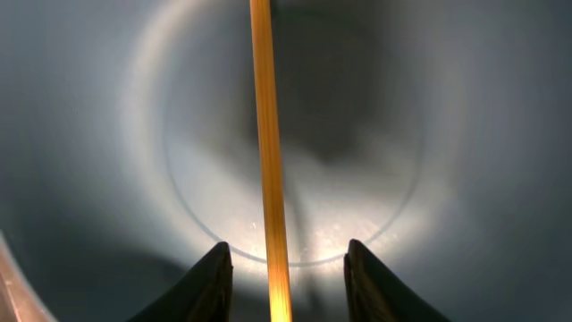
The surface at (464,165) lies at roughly twelve centimetres from the camera.
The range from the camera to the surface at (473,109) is twelve centimetres.
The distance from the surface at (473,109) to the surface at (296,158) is eight centimetres.
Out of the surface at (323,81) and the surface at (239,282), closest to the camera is the surface at (323,81).
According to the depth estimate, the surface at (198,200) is fourteen centimetres from the camera.
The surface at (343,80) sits twelve centimetres from the camera.
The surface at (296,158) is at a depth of thirteen centimetres.
